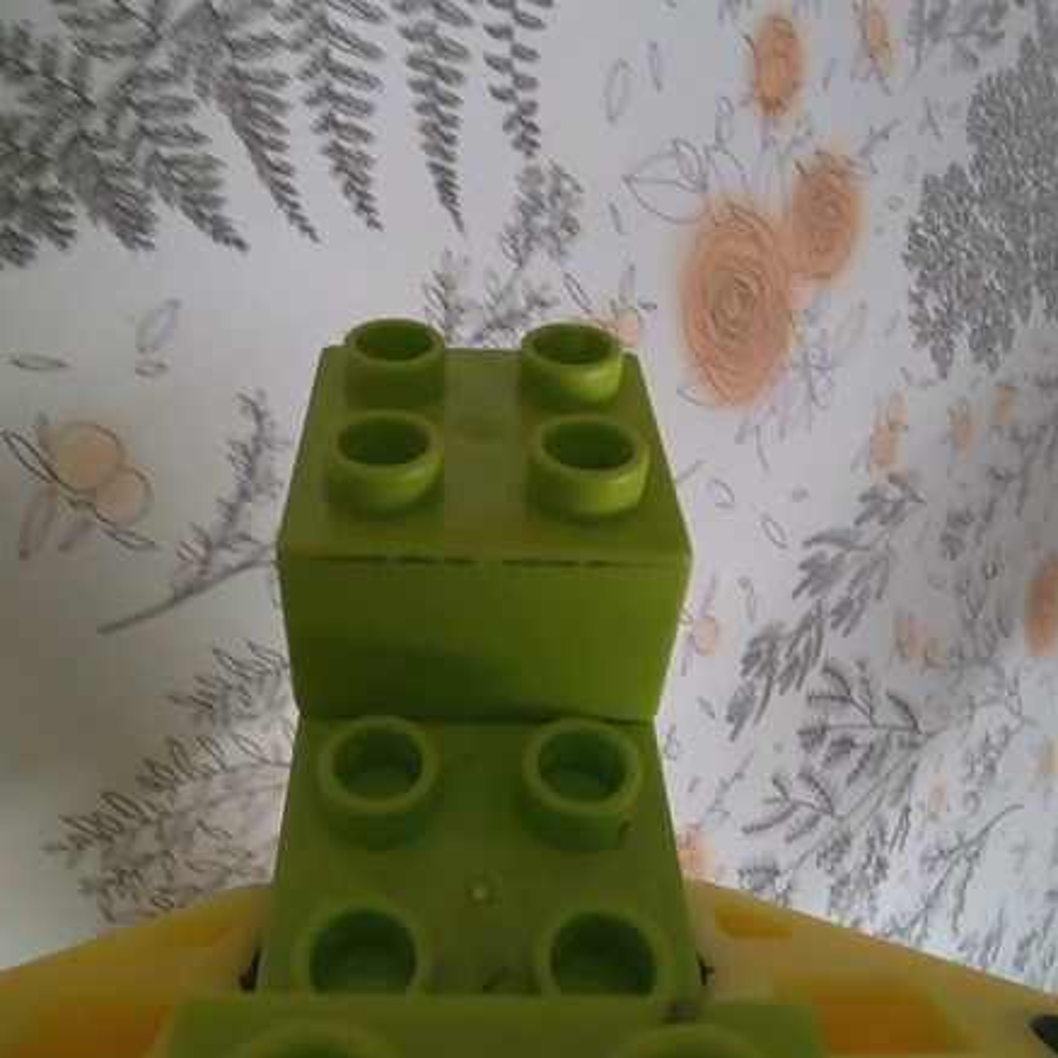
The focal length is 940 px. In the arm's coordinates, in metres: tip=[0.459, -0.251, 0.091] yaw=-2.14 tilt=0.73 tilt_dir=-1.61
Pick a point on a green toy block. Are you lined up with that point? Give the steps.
Green toy block: pixel (484, 549)
Going straight down, the gripper lands at: (194, 761)
Gap right in the image: about -0.007 m, after correcting for the viewing angle (in raw pixels, the point is right of the landing spot)
Gap up in the image: about 0.038 m
Image right, in the arm's axes = (cos(yaw), sin(yaw)) = (cos(-2.14), sin(-2.14)) = (-0.539, -0.842)
Image up, in the arm's axes = (-sin(yaw), cos(yaw)) = (0.842, -0.539)
Move = gap right * image right + gap up * image up = -0.007 * (-0.539, -0.842) + 0.038 * (0.842, -0.539) = (0.036, -0.015) m
Target = tip + move = (0.459, -0.251) + (0.036, -0.015) = (0.495, -0.266) m
Distance to move = sqrt(0.036^2 + (-0.015)^2) = 0.039 m
Lined up (within 0.02 m)? 0.039 >= 0.02, so no
